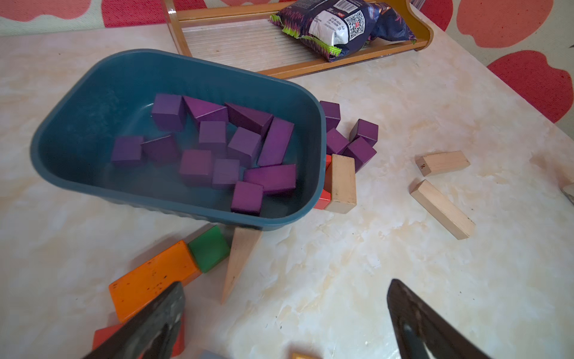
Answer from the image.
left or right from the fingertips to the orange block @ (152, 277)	left
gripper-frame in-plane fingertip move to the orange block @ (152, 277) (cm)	left: 10.5, then down: 5.4
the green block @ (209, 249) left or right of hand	left
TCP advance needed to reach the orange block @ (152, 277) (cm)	4.7
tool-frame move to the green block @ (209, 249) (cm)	left: 7.0, then down: 5.6, then forward: 7.7
